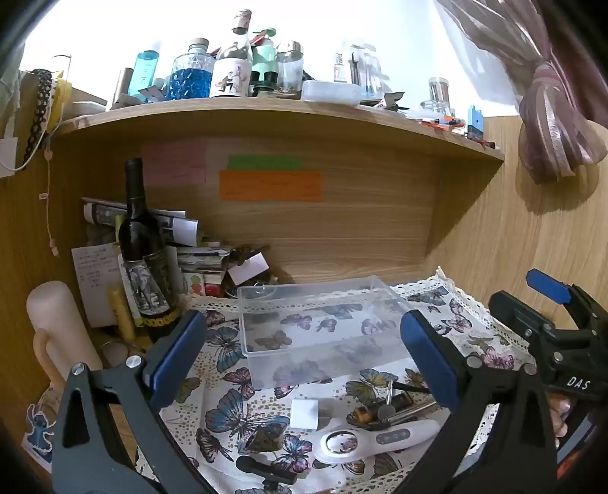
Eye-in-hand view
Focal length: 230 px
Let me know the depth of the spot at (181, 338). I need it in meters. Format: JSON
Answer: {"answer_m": 0.078}
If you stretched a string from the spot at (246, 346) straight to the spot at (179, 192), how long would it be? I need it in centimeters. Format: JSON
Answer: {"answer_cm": 33.9}
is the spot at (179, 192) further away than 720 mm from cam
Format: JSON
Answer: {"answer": false}
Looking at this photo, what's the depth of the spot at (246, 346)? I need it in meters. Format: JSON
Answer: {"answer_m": 0.238}
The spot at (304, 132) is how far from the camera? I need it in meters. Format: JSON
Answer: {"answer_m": 0.371}
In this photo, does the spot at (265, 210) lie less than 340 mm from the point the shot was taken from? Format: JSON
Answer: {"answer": false}
